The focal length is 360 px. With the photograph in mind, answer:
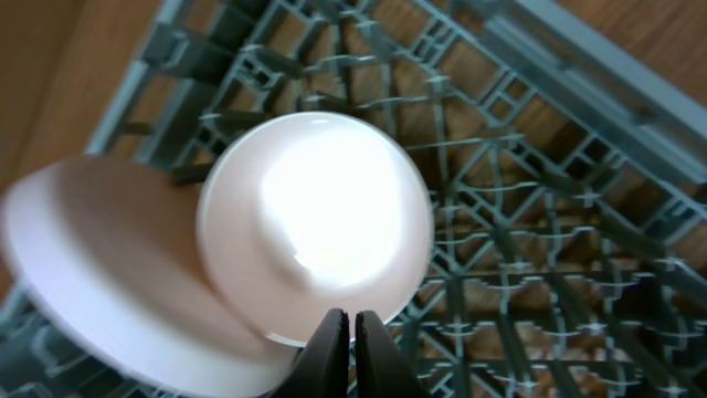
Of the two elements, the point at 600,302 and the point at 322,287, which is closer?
the point at 322,287

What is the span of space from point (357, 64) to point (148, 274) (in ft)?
0.730

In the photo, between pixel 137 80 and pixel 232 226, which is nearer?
pixel 232 226

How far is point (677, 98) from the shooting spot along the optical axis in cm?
17.1

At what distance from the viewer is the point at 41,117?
15.33 inches

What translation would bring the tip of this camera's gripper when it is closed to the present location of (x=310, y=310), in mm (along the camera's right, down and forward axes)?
(-24, 34, 123)

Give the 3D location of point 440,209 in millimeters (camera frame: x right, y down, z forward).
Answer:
(74, 10, 295)

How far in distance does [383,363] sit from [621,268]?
11.55 inches

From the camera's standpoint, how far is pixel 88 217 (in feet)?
0.571

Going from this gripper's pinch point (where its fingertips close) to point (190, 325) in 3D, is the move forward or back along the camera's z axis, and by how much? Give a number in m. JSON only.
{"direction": "forward", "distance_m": 0.074}

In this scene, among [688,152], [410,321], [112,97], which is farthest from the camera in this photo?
[112,97]

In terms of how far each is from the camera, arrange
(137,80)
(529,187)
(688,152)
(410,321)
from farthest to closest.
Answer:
(410,321) → (529,187) → (137,80) → (688,152)

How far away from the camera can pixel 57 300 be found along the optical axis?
15.2cm

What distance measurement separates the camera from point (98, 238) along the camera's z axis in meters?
0.169

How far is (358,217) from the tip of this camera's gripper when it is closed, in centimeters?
13.3

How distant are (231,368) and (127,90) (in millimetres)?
196

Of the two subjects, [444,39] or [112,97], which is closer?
[444,39]

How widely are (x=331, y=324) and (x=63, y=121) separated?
1.455 feet

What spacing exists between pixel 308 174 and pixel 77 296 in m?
0.130

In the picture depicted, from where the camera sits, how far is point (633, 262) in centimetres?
27.2

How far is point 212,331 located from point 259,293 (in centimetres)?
4.1

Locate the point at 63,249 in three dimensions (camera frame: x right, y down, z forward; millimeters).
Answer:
(-126, 23, 156)

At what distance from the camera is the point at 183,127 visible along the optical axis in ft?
1.009

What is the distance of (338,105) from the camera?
0.915 feet

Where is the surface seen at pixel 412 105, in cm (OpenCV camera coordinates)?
(5.2, -7.6, 29.7)

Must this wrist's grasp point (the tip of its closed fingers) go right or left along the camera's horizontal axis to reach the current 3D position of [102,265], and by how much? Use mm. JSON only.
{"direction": "left", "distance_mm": 111}

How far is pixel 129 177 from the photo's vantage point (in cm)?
21.9
